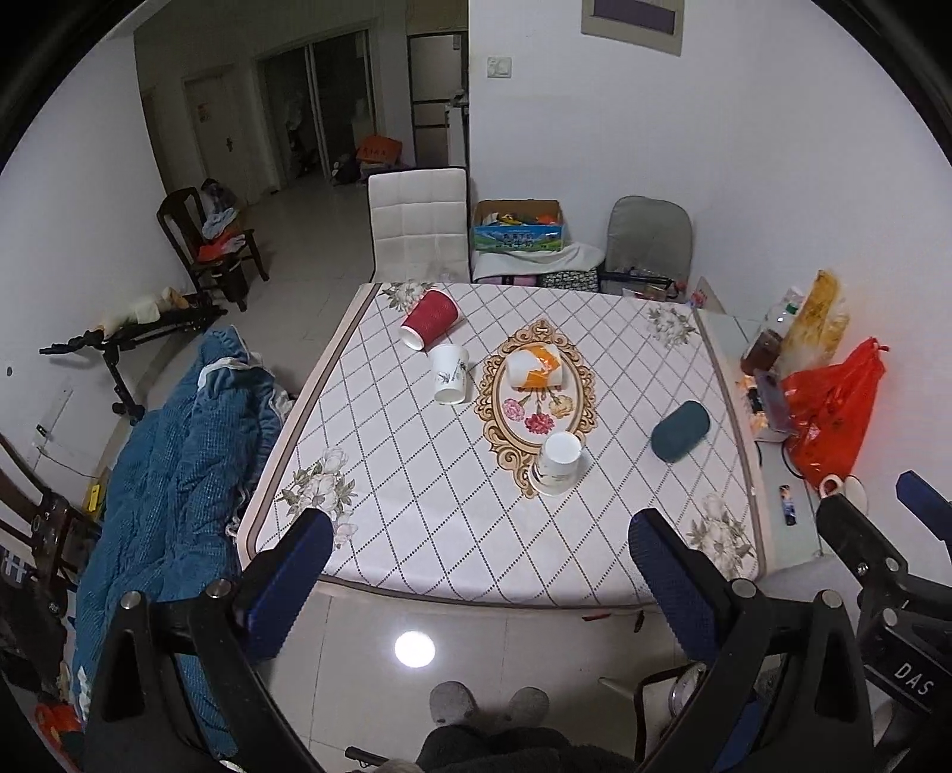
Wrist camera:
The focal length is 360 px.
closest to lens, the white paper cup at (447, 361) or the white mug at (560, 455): The white mug.
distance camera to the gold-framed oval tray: 68.5 cm.
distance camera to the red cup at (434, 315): 75.6 cm.
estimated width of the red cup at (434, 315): 8.3 cm.
